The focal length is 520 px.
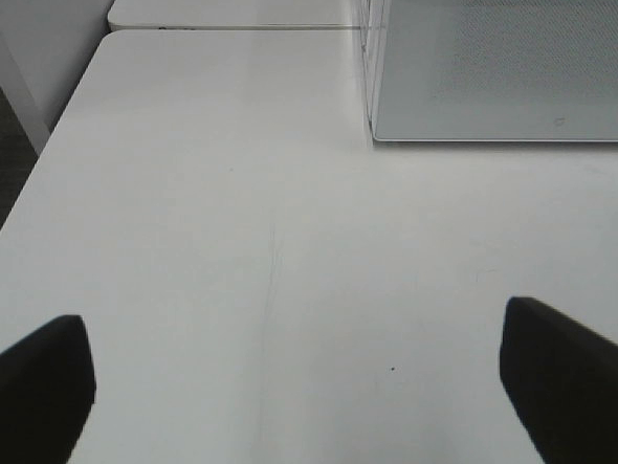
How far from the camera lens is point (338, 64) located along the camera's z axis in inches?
24.85

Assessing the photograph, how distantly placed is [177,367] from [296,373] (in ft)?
0.287

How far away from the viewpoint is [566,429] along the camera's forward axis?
100 millimetres

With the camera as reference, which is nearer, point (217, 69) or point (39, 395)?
point (39, 395)

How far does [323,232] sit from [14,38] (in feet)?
1.192

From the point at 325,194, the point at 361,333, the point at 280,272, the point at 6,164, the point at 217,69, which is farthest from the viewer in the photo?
the point at 6,164

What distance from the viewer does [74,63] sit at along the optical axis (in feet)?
2.074

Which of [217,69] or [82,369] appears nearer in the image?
[82,369]

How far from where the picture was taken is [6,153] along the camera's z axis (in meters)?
1.758

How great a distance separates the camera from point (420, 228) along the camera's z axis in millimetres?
463

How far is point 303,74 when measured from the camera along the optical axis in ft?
2.034

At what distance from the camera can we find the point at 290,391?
0.368 meters

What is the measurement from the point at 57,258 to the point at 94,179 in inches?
3.85

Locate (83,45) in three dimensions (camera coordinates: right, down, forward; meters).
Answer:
(-0.287, -0.237, 0.652)

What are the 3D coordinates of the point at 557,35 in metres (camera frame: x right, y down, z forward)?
(0.204, -0.162, 0.428)

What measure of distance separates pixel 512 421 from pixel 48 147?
501mm

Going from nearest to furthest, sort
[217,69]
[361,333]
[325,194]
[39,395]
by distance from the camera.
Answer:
[39,395] < [361,333] < [325,194] < [217,69]

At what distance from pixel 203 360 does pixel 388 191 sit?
23.0cm

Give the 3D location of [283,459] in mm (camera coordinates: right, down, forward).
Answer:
(-17, 146, 339)

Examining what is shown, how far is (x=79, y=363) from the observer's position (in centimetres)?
11.4

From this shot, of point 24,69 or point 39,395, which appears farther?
point 24,69

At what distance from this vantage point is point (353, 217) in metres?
0.472

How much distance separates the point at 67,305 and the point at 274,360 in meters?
0.175
